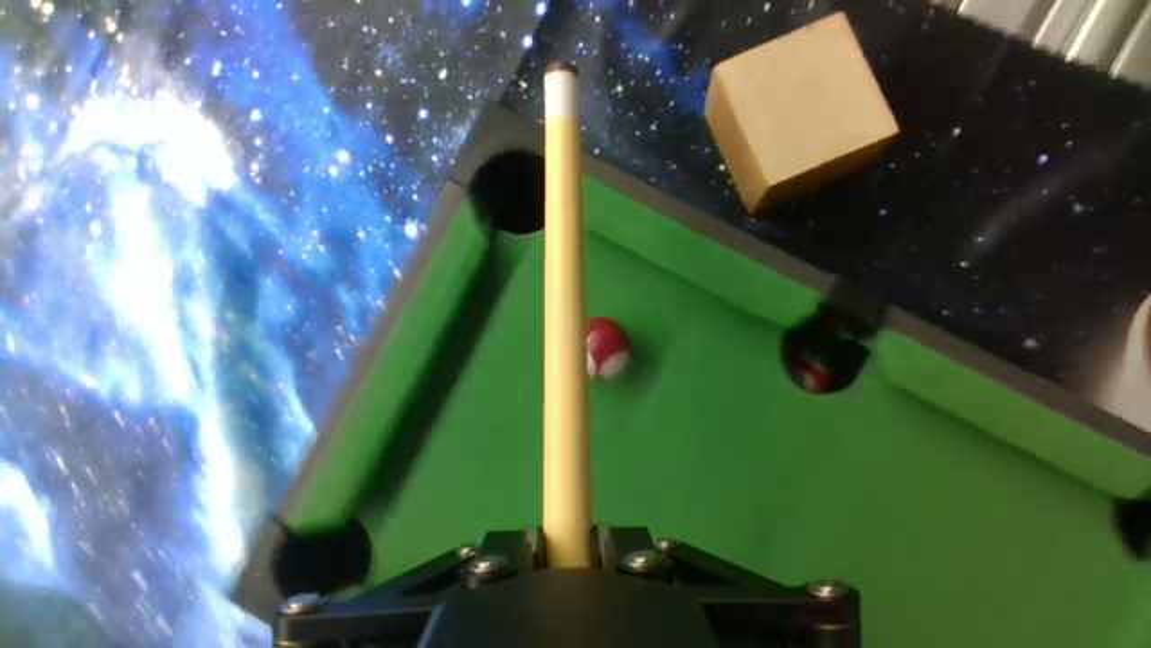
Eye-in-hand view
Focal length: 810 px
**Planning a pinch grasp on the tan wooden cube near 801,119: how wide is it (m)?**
0.074

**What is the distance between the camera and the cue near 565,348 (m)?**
0.181

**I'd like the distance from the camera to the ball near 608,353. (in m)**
0.319

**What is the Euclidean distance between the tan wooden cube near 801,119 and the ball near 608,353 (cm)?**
12.7

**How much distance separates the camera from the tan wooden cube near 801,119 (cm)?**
33.8

